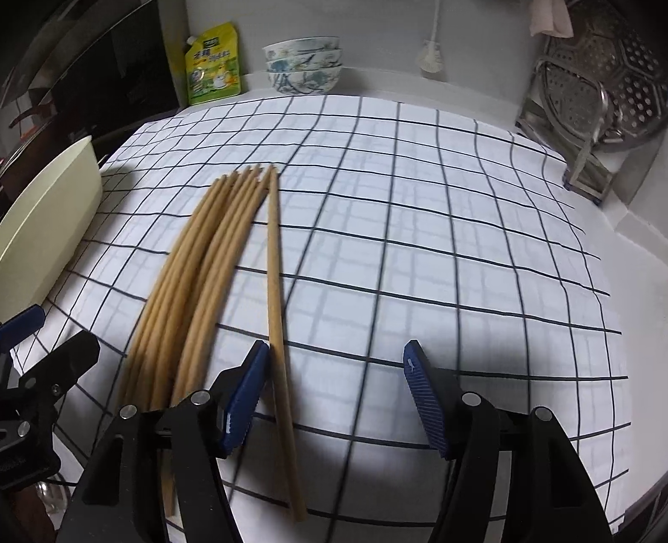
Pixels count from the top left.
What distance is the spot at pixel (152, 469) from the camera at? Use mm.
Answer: 45 mm
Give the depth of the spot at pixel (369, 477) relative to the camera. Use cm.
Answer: 8.5 cm
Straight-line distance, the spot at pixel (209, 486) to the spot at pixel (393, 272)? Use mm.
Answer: 135 mm
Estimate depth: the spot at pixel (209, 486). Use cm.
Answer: 3.9 cm
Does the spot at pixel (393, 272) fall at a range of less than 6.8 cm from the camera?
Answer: no
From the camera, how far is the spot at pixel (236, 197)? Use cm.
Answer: 18.7 cm
